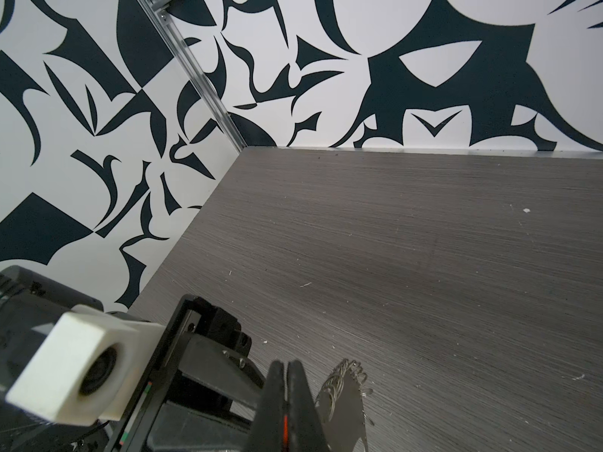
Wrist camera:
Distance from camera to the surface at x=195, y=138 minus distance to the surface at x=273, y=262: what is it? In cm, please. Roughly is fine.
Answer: Roughly 24cm farther from the camera.
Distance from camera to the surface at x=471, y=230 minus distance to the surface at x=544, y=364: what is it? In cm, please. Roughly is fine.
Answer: Roughly 11cm farther from the camera.
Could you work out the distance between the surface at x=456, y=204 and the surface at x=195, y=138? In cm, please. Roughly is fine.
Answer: My estimate is 70cm.
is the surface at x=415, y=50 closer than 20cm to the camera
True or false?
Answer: false
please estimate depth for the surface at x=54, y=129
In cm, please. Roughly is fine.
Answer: 50cm or so.
